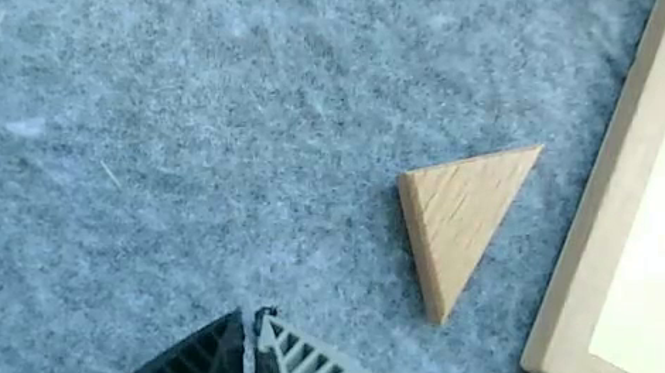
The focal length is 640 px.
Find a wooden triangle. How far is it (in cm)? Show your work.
Position in the image: (463, 216)
Edges: (397, 183), (491, 236)
Size in pixels = √((491 − 397)² + (236 − 183)²) = 108 px
True size ≈ 2.3 cm
Depth = focal length × true size ÷ size in pixels = 640 × 2.3 ÷ 108 = 13.6 cm
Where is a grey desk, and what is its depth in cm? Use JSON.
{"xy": [111, 106], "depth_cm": 13.6}
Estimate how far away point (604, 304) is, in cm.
14.5
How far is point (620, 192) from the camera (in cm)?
14.8
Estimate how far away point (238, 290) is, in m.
0.137
